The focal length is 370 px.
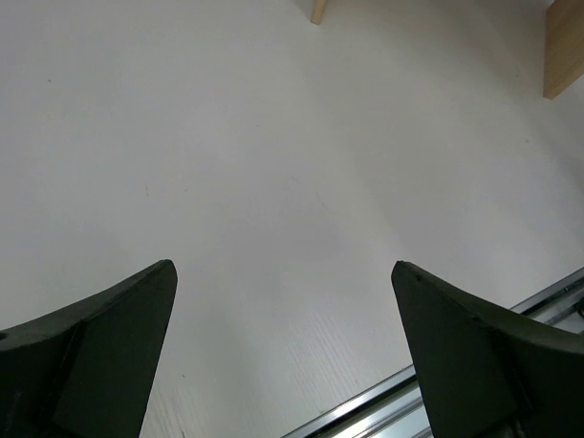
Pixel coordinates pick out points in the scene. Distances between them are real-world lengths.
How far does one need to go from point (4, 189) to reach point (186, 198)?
8.35 inches

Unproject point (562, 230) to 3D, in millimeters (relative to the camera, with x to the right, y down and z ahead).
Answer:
(368, 16, 501)

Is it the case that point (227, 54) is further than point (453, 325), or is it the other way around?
point (227, 54)

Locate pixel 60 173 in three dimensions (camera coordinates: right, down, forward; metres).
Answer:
(-0.281, -0.055, 0.449)

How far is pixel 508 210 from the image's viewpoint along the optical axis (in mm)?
502

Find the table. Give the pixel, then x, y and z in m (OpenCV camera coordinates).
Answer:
(271, 180), at (-0.026, -0.049, 0.477)

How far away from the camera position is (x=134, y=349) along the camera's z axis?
0.350ft

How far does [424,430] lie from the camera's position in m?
0.396

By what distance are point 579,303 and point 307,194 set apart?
0.372 meters

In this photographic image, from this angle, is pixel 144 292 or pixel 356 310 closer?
pixel 144 292

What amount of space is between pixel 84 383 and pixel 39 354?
19 millimetres

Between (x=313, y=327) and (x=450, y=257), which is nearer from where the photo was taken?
(x=313, y=327)

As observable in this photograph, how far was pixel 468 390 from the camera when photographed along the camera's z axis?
0.088 meters

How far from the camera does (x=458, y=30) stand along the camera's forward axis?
0.610 m

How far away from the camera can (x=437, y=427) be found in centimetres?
10.7

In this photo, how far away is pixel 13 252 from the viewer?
0.411 metres

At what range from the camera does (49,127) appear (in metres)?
0.468

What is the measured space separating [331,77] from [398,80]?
0.337ft
